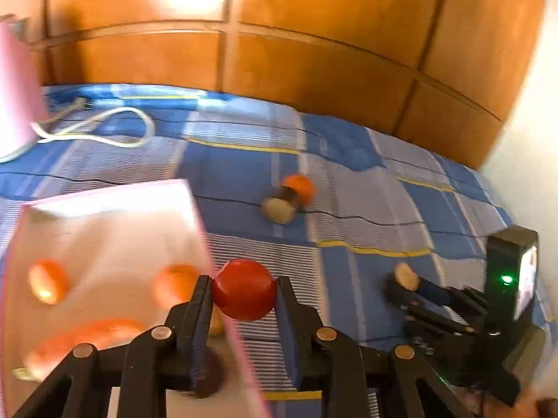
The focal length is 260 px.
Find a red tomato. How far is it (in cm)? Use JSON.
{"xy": [243, 287], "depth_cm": 11.1}
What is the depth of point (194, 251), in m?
0.242
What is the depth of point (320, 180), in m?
0.350
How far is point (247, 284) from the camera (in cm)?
11.2
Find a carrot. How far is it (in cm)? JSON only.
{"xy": [115, 331], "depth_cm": 16.2}
